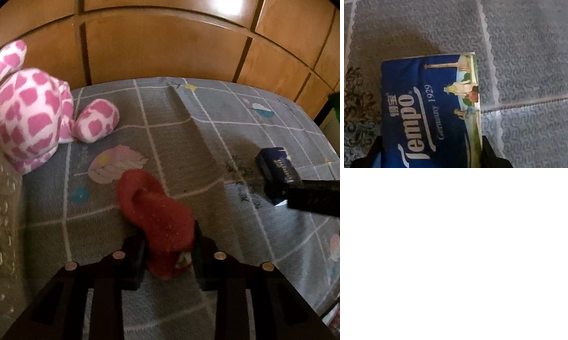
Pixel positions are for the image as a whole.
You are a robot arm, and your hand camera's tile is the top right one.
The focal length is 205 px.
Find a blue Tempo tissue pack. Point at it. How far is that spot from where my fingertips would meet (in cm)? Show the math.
Where the fingertips would meet: pixel (432, 142), depth ≈ 12.9 cm
Blue Tempo tissue pack: pixel (432, 107), depth ≈ 10.1 cm
Forward = object depth − fingertip depth = 10.1 − 12.9 = -2.8 cm
Right of the fingertips ≈ 0.0 cm
Down from the fingertips ≈ -2.6 cm
Straight-line distance = √(forward² + right² + down²) = √((-2.8)² + 0.0² + (-2.6)²) = 3.8 cm
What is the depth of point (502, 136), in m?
0.120
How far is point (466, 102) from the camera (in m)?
0.102
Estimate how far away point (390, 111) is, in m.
0.103
